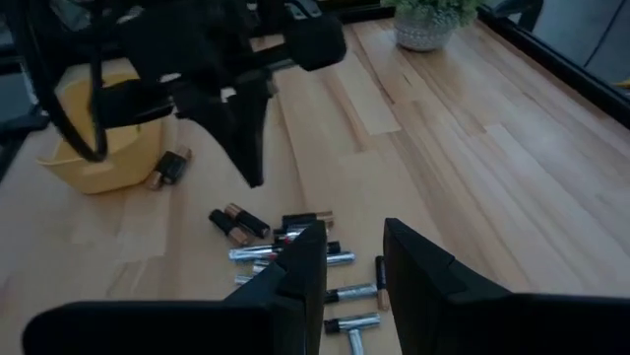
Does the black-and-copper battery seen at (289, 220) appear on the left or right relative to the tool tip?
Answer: Left for the black-and-copper battery seen at (289, 220).
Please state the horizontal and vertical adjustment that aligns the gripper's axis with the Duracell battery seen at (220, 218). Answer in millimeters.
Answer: To center the Duracell battery seen at (220, 218) on the tool axis, the gripper moves 103 mm left and 85 mm down.
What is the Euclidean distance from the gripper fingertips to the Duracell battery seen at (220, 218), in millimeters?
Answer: approx 219 mm
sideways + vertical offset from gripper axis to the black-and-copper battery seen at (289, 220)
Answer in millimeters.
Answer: The gripper should go 37 mm left and 85 mm down.
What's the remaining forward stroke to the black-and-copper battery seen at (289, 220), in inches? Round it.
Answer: 7 in along the approach axis.
